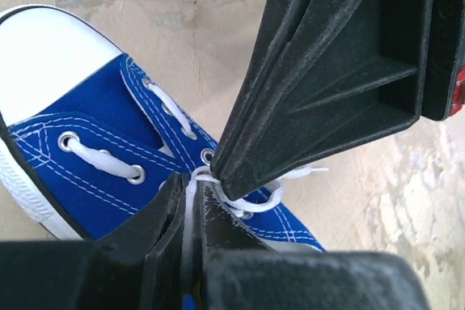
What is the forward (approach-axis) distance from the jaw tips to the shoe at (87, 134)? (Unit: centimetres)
2.2 centimetres in the pointing direction.

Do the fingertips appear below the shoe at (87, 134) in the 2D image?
Yes.

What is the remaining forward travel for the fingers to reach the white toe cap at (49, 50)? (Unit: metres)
0.055 metres ahead.

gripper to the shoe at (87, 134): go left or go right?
That's left.

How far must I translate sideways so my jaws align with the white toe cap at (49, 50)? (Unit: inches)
From here, 2.7 inches to the left.

